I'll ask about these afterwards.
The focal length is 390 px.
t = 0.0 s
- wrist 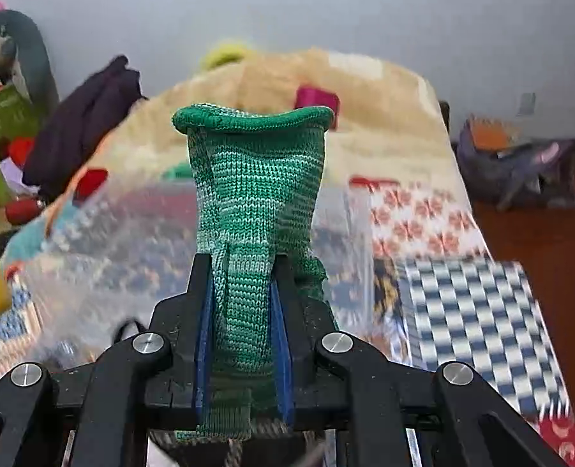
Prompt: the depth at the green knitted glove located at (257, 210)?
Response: I'd say 11.5 cm.

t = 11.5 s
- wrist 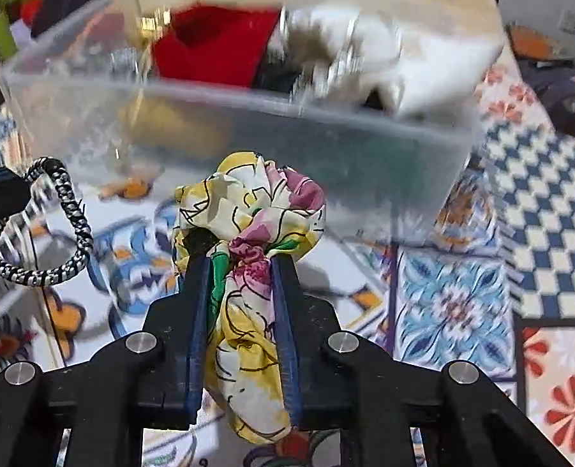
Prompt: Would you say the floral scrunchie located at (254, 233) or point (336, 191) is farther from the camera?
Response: It's point (336, 191).

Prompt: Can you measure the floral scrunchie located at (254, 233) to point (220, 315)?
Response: 2.6 cm or so.

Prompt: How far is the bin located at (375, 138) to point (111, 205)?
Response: Straight line: 14.7 cm.

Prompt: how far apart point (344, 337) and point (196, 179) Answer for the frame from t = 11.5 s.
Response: Straight line: 14.1 cm.

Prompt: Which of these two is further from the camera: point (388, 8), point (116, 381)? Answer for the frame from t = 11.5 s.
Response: I'd go with point (388, 8).

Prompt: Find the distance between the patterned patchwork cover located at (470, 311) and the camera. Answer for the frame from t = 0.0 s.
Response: 30.7 cm or so.

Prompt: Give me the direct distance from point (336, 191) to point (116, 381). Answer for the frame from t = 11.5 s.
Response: Looks like 13.4 cm.

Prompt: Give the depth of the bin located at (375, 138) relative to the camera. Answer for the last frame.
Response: Somewhere near 14.8 cm.

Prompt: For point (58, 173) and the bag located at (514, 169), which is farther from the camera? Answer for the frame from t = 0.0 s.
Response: The bag located at (514, 169).

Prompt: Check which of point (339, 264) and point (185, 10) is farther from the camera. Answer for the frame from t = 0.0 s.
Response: Point (185, 10), it's more distant.

